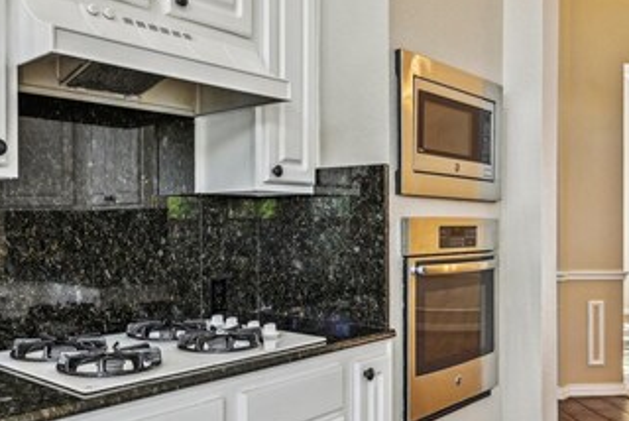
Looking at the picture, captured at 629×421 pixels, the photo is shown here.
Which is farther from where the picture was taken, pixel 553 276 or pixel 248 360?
pixel 553 276

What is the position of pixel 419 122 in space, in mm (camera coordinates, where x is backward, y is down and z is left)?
(-2424, -304, -366)

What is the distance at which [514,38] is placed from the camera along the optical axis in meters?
2.98

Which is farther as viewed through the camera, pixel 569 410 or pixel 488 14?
pixel 569 410

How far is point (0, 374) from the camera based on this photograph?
164 cm

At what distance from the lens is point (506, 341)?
9.69ft

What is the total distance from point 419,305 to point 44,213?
1.27 meters

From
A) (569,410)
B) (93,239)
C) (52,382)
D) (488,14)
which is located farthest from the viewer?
(569,410)

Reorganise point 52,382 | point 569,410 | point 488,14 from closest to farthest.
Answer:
point 52,382, point 488,14, point 569,410

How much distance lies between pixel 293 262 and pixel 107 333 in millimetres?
706

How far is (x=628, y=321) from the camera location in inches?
359

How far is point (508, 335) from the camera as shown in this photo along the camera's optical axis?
2949 mm

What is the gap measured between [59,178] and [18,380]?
2.37 feet

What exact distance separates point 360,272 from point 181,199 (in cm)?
69

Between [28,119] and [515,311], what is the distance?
6.67ft

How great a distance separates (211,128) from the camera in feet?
8.05

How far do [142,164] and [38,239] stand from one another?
18.3 inches

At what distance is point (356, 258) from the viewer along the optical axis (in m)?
2.37

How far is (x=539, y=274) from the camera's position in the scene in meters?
2.86

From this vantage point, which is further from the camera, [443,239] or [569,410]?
[569,410]

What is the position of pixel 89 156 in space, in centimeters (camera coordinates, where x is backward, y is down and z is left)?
(-219, -17, 72)

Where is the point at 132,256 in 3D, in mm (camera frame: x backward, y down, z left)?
(-2326, 156, 613)

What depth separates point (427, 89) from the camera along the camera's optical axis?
245cm
